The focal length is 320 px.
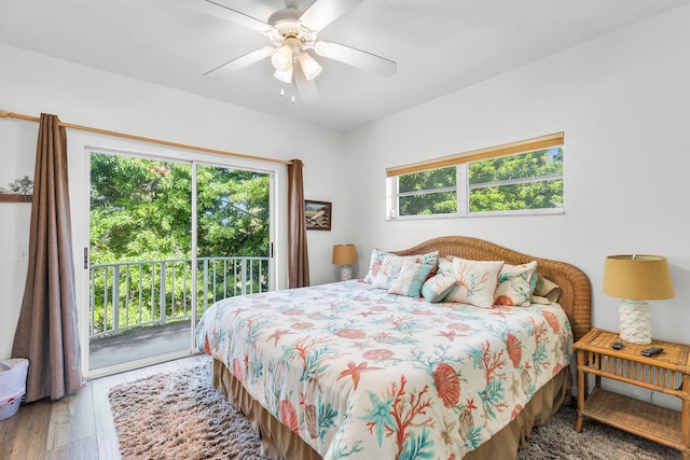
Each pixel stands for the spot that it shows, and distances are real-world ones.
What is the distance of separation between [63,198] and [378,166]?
3.01 meters

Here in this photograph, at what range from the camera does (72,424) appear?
2051 millimetres

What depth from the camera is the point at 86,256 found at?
269 centimetres

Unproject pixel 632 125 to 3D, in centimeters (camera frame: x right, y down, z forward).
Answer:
(193, -70, 217)

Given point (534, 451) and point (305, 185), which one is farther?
point (305, 185)

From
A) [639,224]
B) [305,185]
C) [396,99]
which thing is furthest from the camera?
[305,185]

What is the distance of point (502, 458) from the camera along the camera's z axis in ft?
5.02

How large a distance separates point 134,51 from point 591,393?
4082 mm

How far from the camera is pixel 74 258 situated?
103 inches

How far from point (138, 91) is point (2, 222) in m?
1.46

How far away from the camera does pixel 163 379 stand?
8.70 ft

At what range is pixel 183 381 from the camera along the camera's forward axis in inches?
103

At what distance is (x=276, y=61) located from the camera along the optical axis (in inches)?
78.4

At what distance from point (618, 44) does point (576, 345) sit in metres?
2.05

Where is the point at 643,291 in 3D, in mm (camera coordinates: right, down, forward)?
(1697, 350, 1839)

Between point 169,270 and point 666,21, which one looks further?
point 169,270

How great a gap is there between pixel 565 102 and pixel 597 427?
224cm

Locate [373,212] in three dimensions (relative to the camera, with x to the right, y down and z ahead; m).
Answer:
(0.36, -0.22, 4.03)

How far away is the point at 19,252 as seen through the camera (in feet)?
7.86

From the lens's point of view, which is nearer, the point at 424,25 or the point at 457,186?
the point at 424,25

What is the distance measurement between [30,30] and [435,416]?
3.37m

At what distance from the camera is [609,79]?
2260 millimetres

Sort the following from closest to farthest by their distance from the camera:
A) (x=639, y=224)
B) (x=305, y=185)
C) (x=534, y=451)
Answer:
(x=534, y=451), (x=639, y=224), (x=305, y=185)
